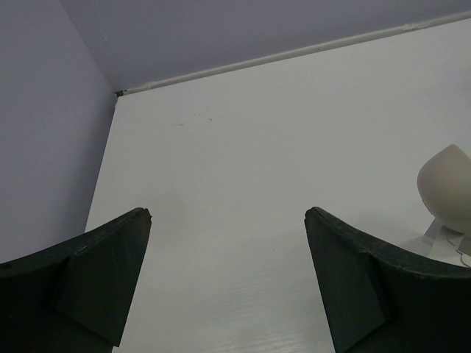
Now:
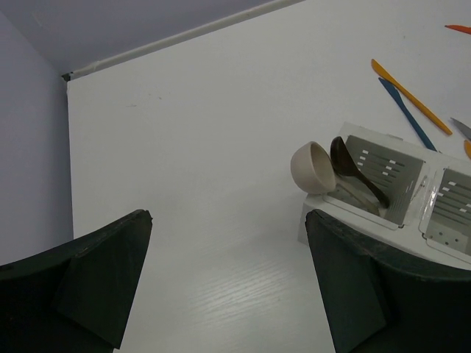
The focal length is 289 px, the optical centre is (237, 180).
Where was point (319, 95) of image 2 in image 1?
[406, 130]
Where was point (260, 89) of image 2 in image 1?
[328, 118]
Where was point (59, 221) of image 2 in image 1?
[66, 240]
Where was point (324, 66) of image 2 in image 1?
[411, 100]
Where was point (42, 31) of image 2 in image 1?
[106, 45]
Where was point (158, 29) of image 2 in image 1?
[220, 55]
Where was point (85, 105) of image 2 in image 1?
[129, 119]
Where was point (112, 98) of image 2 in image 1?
[159, 114]
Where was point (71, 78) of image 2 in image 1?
[123, 94]
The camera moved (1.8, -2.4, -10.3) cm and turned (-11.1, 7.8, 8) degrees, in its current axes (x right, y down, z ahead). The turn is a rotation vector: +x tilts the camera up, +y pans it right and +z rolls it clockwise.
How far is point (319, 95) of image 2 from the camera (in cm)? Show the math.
In image 1: (406, 130)
Lens distortion: small
Without the rotation = (406, 130) rotated by (11.1, -7.8, -8) degrees = (353, 54)
Parallax in y = 54 − 95 = -41 px
Pixels from centre = 54 − 180 = -126 px
Depth = (focal length × move down − pixels from centre × move ahead) ÷ parallax = (289 × (-2.4) − (-126) × (-10.3)) ÷ (-41) = (-693.6 − 1297.8) ÷ (-41) = -1991.4 ÷ (-41) = 48.6 cm
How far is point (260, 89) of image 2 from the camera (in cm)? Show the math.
In image 1: (328, 118)
Lens distortion: small
Without the rotation = (328, 118) rotated by (11.1, -7.8, -8) degrees = (277, 49)
Parallax in y = 49 − 89 = -40 px
Pixels from centre = 49 − 180 = -131 px
Depth = (focal length × move down − pixels from centre × move ahead) ÷ parallax = (289 × (-2.4) − (-131) × (-10.3)) ÷ (-40) = (-693.6 − 1349.3) ÷ (-40) = -2042.9 ÷ (-40) = 51.1 cm
